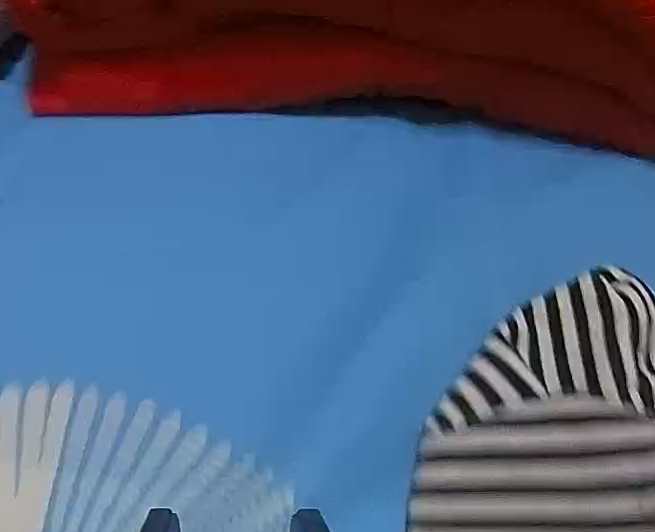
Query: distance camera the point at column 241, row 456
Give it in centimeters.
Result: I'd estimate 34.3 centimeters.
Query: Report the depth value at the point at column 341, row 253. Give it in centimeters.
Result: 45.1 centimeters.
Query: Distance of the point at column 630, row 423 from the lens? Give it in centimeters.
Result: About 31.0 centimeters from the camera.
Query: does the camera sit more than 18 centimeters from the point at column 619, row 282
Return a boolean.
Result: True
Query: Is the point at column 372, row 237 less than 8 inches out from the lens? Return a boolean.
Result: False
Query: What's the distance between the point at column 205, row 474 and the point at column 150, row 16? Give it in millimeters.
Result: roughly 320 millimeters
